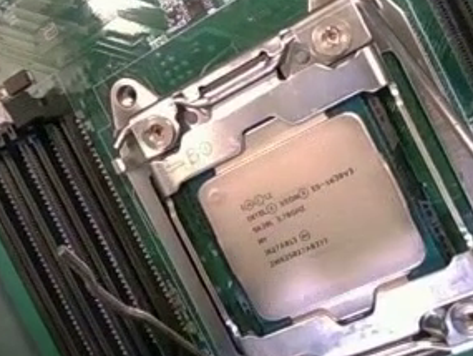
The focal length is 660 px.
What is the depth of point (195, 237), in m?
0.17
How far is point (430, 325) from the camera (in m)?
0.15
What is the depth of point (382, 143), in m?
0.14
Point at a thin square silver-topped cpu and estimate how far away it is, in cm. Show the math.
Pixel: (307, 215)
Edges: (264, 126), (357, 312)
Size in the image = √((357 - 264)² + (312 - 126)²) = 208 px
True size ≈ 4.8 cm
Distance = focal length × true size / size in the image = 660 × 4.8 / 208 = 15.2 cm
